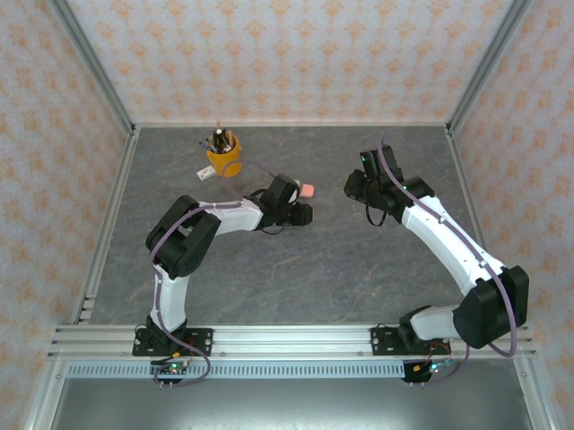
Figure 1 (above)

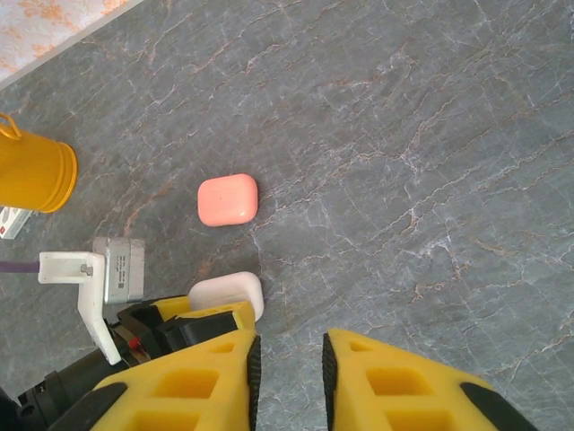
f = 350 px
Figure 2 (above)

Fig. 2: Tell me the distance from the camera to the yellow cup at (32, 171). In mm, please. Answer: 383 millimeters.
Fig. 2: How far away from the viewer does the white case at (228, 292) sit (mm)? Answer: 285 millimeters.
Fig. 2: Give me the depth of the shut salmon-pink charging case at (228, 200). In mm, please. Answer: 312 millimeters.
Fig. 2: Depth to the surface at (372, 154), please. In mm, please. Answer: 287 millimeters.
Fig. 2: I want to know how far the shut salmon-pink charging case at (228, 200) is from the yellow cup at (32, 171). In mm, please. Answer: 243 millimeters.
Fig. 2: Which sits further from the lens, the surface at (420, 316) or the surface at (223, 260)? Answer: The surface at (223, 260).
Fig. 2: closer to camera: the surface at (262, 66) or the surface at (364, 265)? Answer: The surface at (364, 265).
